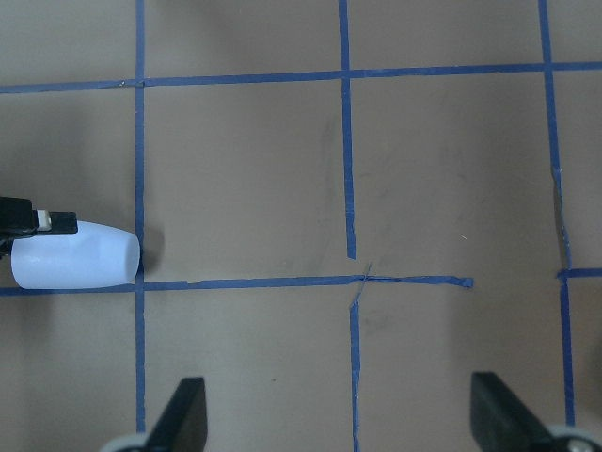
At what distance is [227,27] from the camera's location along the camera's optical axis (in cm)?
52.1

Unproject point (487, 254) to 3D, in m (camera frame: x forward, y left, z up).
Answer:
(0.497, -0.211, -0.031)

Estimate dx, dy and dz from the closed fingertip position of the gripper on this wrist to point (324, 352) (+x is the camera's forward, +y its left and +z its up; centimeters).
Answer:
(33.3, -1.2, -8.3)

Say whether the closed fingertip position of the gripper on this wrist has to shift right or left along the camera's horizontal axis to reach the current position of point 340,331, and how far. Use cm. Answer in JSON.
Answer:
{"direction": "right", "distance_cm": 3.1}

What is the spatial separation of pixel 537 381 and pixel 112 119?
573 mm

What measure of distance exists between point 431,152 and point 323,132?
12.7cm

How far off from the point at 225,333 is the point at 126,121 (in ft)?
0.90

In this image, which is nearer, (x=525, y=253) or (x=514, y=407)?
(x=514, y=407)

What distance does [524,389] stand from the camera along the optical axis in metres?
0.49

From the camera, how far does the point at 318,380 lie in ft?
1.61

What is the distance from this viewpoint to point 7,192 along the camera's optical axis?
51.3 cm

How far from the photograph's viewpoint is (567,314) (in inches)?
19.32

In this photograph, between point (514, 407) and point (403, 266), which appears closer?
point (514, 407)

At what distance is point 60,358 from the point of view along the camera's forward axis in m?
0.50

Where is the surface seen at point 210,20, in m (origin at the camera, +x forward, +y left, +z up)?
(0.522, 0.110, 0.248)

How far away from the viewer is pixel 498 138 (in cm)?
50.6

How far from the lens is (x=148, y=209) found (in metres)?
0.51

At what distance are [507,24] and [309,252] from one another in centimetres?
35.6

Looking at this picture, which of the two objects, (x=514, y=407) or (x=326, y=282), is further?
(x=326, y=282)

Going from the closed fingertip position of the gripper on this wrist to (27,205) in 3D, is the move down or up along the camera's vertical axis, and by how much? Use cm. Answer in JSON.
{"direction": "up", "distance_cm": 7.6}

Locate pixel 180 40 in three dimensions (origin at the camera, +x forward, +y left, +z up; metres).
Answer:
(0.521, 0.145, 0.222)

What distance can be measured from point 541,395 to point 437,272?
0.578 ft

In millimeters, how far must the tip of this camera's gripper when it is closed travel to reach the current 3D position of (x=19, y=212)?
330

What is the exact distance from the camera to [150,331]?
19.62 inches

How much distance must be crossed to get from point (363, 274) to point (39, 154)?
1.330 ft
